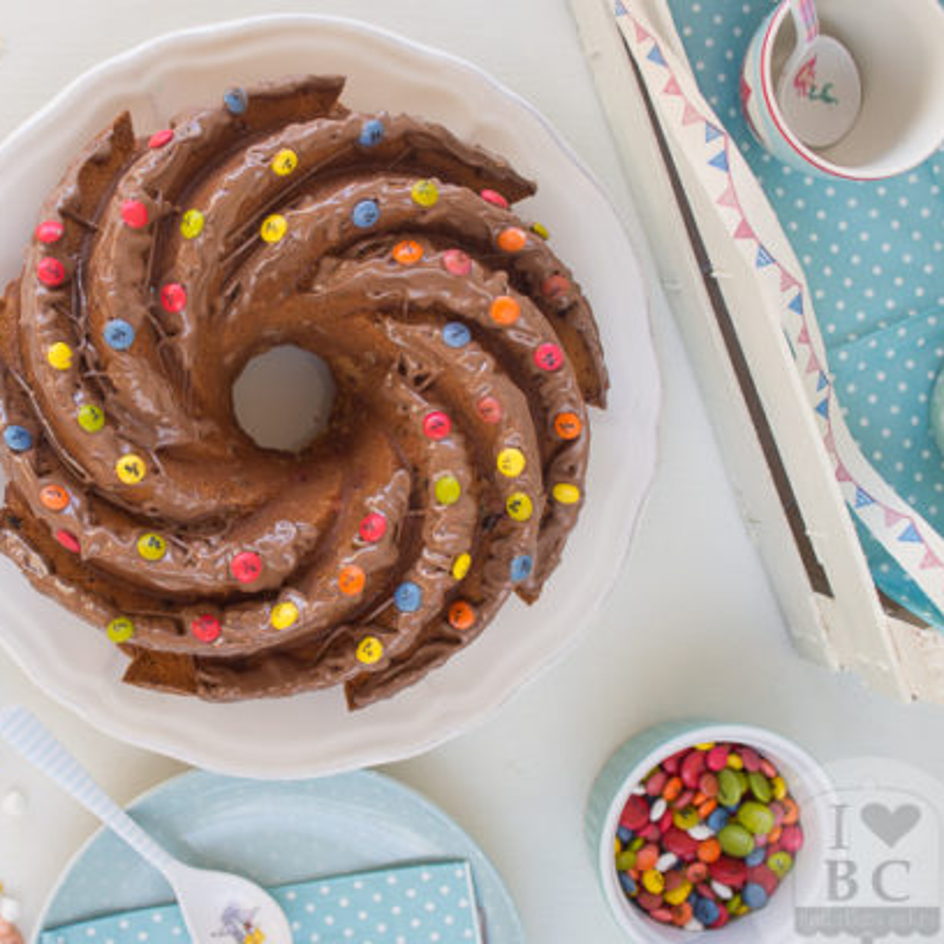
What distance separates the small white bowl from the camera (centimetres)? Just the number.
63.3

What distance separates the spot at 605,729 from the camera (centimetres)? Just the number.
67.1

For this image, determine the depth of the chocolate bundt cake. Answer in centimetres. Just the number.
56.6

Q: distance between the chocolate bundt cake at 389,443 and the small white bowl at 658,753 (centimetres)? Just the number.
18.6

What is the Euclidean distance between the spot at 771,313 and the spot at 729,375 (centimetres)? Just the number.
5.0

Could you work out the distance between the spot at 605,729 and the spot at 797,570 (centimetres)? Just the number.
10.9

What's the camera depth reading for the spot at 797,570 (centimetres)? Just the number.
63.6

